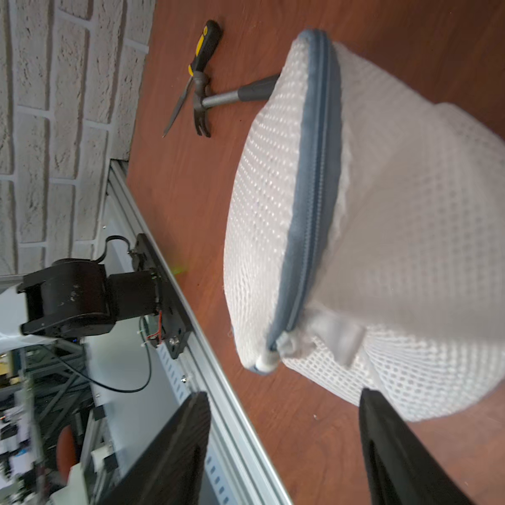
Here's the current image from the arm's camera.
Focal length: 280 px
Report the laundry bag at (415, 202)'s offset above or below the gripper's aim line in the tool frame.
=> Shift 2.3 in up.
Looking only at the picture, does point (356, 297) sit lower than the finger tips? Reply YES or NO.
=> NO.
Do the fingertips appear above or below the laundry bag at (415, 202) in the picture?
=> The fingertips appear below the laundry bag at (415, 202) in the picture.
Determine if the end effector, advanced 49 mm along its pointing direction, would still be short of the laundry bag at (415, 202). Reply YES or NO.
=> NO
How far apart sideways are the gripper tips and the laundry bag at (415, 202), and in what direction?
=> From here, 1.7 in right.
